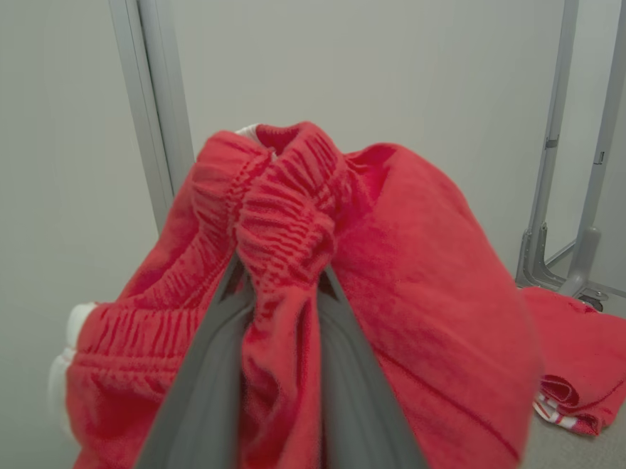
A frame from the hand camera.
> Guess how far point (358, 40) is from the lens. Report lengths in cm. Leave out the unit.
53.8
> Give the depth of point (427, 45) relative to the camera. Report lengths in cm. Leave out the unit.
61.8
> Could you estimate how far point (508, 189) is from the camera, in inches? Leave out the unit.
35.5
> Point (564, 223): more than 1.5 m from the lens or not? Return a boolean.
False
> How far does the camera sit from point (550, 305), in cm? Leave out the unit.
47.8
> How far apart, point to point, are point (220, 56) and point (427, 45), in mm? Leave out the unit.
385
